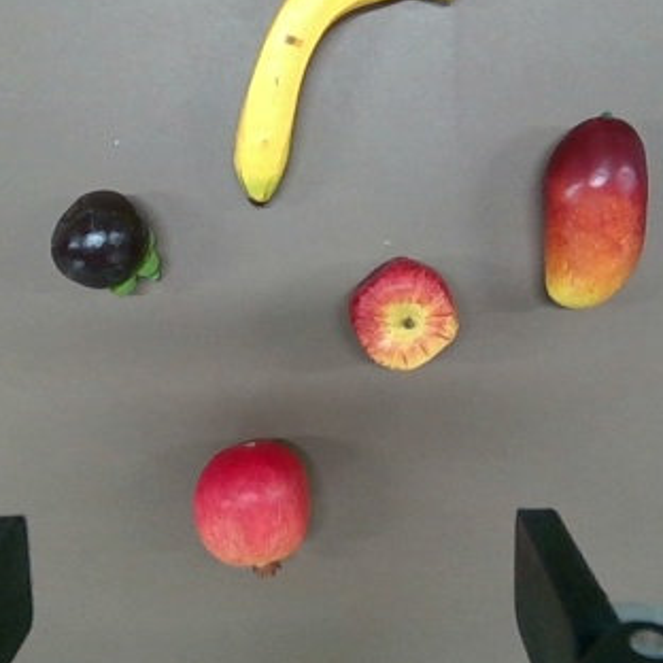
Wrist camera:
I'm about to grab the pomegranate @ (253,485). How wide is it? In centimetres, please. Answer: around 7.3 centimetres
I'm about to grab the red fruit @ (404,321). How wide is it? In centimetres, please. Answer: around 6.4 centimetres
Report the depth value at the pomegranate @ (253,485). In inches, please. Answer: around 20.3 inches
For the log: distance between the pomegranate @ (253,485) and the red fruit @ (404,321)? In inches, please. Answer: around 5.5 inches
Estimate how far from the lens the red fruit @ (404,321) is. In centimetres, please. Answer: around 49.7 centimetres
